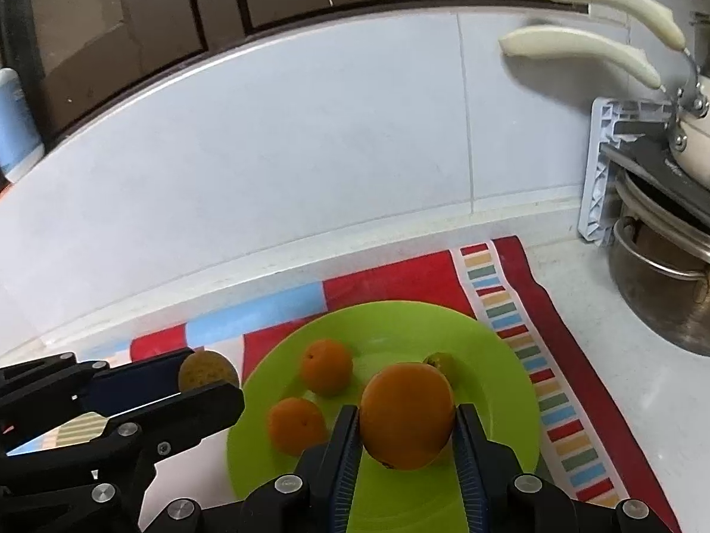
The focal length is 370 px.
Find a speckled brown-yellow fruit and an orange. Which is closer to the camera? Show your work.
Speckled brown-yellow fruit: at (204, 367), depth ≈ 13.2 cm
Orange: at (406, 410), depth ≈ 10.4 cm
Depths: 10.4 < 13.2
Closer: orange
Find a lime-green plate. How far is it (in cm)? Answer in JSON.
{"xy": [406, 520], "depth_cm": 19.7}
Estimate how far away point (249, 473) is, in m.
0.220
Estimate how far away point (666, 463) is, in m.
0.196
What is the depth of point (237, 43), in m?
0.242
